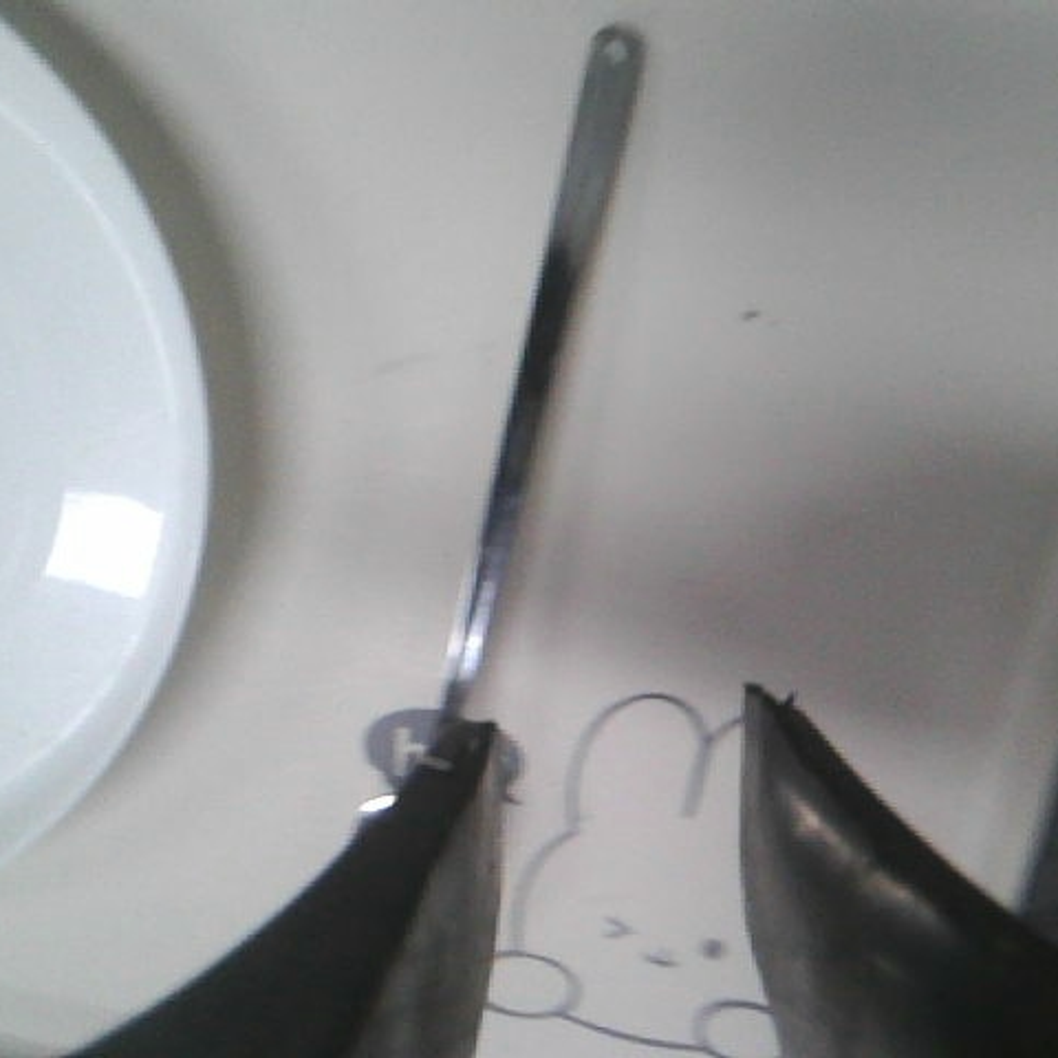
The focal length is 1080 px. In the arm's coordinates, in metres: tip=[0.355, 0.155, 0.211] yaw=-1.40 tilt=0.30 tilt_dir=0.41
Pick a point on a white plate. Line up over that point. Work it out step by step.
White plate: at (58, 446)
Where the gripper would land: (667, 637)
Offset right in the image: about -0.112 m
Offset up in the image: about 0.040 m
Image right, in the arm's axes = (cos(yaw), sin(yaw)) = (cos(-1.40), sin(-1.40)) = (0.170, -0.985)
Image up, in the arm's axes = (-sin(yaw), cos(yaw)) = (0.985, 0.170)
Move = offset right * image right + offset up * image up = -0.112 * (0.170, -0.985) + 0.040 * (0.985, 0.170) = (0.020, 0.117) m
Target = tip + move = (0.355, 0.155) + (0.020, 0.117) = (0.375, 0.272) m
Distance to move = sqrt(0.020^2 + 0.117^2) = 0.119 m
Lined up to begin with (within 0.02 m)? 0.119 >= 0.02, so no
